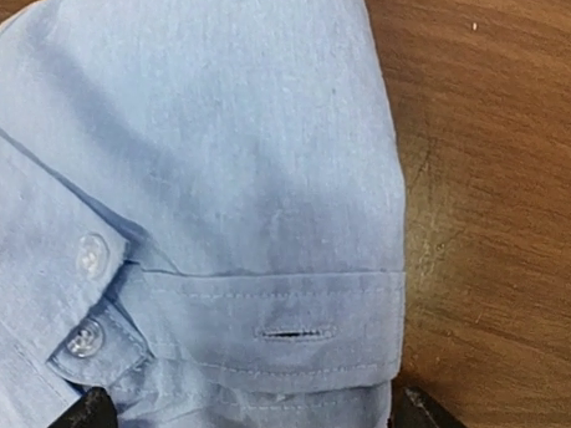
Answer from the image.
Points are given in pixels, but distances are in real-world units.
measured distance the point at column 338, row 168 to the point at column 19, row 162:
10.0 cm.
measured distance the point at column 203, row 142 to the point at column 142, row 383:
7.0 cm.
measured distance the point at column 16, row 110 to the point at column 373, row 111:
11.6 cm.
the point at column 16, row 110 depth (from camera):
12.1 cm.
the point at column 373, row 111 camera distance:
11.0 cm.
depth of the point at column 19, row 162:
11.7 cm.
